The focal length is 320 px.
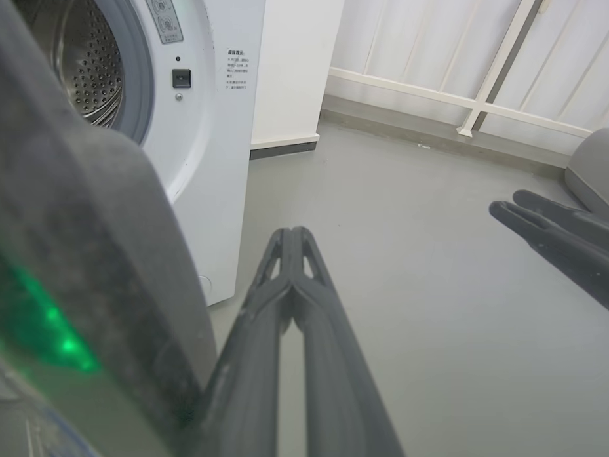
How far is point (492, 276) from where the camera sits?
0.948 metres

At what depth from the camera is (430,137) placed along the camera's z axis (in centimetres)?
166.1

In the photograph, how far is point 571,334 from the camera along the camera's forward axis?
0.837 m

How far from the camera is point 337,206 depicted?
1057 mm

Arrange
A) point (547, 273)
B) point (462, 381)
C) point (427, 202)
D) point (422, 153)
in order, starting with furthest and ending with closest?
point (422, 153) > point (427, 202) > point (547, 273) > point (462, 381)

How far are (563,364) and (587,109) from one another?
160.5 centimetres

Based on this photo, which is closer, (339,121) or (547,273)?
(547,273)

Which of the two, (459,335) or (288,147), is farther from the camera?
(288,147)

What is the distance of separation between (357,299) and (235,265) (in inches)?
12.87

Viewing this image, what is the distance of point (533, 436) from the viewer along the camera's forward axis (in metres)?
0.622

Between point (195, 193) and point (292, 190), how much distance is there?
24.46 inches

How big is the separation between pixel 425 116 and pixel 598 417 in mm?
1552

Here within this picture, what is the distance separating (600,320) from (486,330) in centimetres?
39.6

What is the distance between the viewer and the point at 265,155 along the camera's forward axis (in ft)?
4.007

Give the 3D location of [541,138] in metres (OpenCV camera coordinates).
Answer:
(1.331, -0.506, 1.786)

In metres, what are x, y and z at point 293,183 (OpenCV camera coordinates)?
(-0.041, -0.157, 1.117)

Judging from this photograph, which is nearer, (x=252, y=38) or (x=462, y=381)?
(x=252, y=38)

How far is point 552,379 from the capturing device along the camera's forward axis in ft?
2.372

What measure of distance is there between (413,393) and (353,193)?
673 mm

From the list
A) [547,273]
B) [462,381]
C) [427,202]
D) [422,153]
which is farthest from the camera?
[422,153]

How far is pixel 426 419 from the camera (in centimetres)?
60.4

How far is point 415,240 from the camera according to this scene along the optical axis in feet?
3.285

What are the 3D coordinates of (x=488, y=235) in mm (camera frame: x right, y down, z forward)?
(626, 25, 1102)
